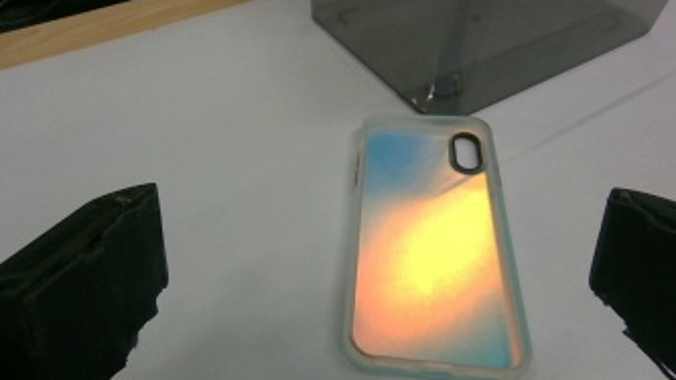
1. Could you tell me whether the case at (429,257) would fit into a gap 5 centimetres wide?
nope
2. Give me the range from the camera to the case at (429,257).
roughly 0.210 metres
